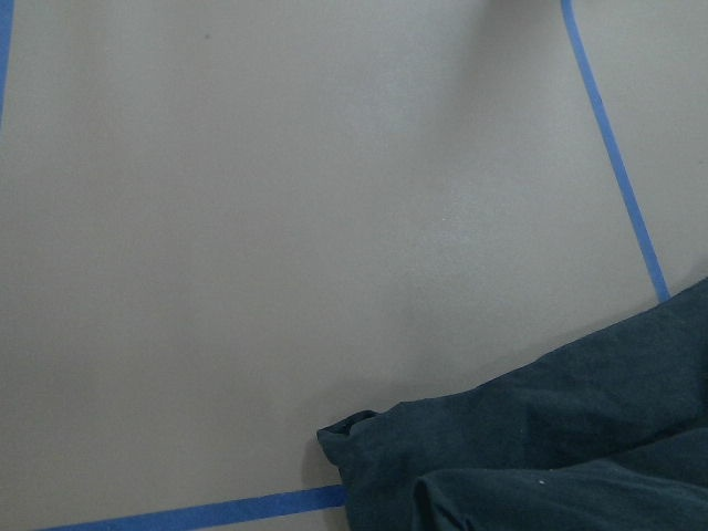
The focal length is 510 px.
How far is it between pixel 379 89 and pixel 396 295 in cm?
14.6

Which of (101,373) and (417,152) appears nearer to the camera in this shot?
(101,373)

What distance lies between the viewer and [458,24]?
38.2 cm

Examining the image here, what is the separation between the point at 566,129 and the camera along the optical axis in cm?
36.6

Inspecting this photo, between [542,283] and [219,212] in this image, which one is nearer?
[219,212]

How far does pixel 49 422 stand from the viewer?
0.245 metres

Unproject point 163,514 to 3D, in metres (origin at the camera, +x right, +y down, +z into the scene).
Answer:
(-0.089, 0.115, 0.240)

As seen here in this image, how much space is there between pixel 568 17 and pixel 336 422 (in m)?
0.359

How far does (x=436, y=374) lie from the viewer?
0.287 meters

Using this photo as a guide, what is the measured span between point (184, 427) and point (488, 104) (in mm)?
283

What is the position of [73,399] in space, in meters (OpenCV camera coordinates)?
(-0.137, 0.064, 0.250)

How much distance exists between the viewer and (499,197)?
336 millimetres

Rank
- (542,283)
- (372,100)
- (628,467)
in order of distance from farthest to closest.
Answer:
(372,100) → (542,283) → (628,467)

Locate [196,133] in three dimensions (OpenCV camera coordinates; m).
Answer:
(-0.096, -0.082, 0.311)

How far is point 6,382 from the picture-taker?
0.247 meters

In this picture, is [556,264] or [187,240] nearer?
[187,240]

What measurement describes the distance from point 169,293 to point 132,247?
0.034m

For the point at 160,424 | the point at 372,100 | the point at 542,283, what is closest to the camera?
the point at 160,424

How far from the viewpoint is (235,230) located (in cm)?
29.4

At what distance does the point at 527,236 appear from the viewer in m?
0.329

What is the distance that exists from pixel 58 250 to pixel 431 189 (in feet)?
0.714

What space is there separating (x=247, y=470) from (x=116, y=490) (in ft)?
0.197

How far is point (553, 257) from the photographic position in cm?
32.7
